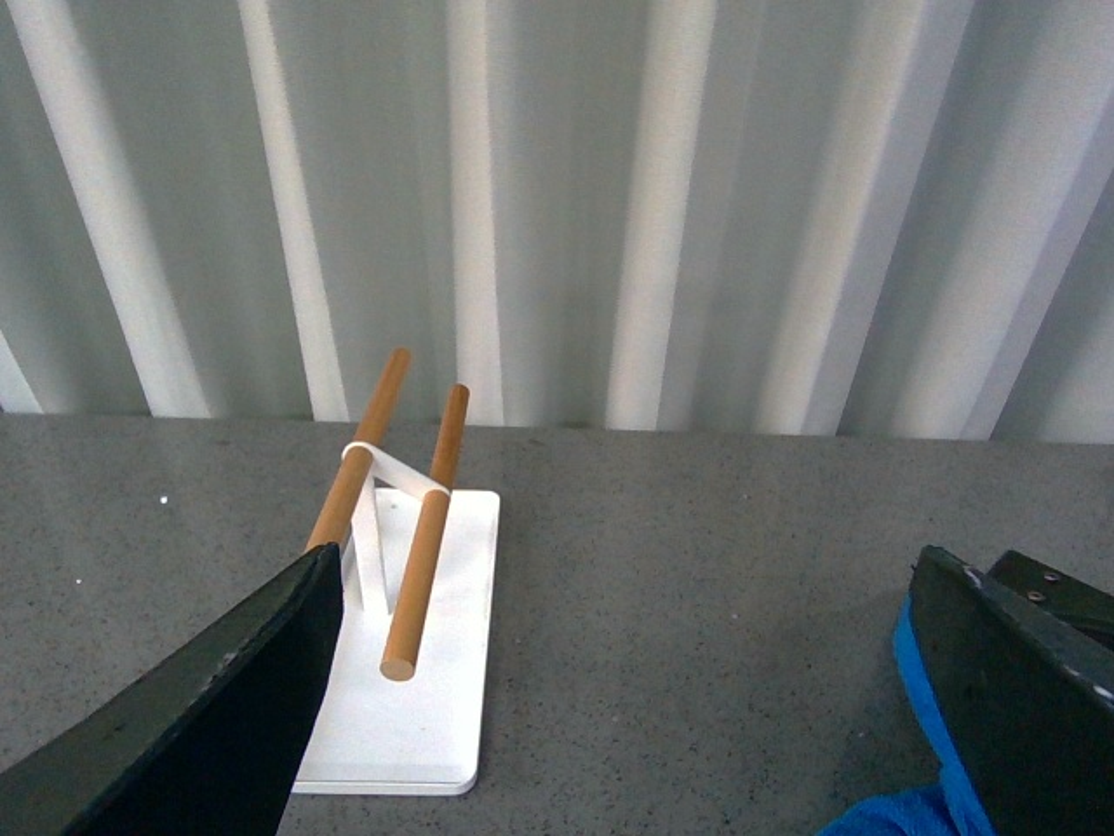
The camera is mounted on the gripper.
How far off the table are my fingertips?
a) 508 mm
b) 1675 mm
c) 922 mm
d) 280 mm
d)

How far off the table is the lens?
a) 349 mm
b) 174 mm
a)

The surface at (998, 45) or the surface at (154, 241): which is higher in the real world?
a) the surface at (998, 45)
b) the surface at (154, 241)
a)

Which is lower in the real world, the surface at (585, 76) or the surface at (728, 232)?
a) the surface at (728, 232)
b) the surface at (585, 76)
a)

